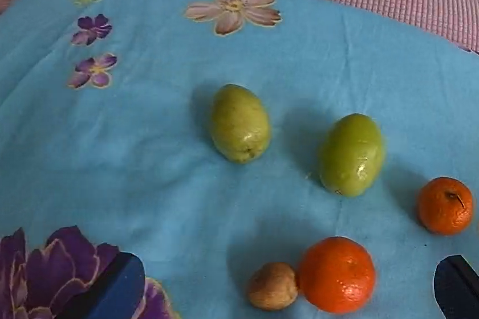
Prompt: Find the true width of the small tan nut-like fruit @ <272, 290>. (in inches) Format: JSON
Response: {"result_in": 0.9}

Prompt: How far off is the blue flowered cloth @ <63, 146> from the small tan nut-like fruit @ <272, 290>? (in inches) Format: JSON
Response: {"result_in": 6.5}

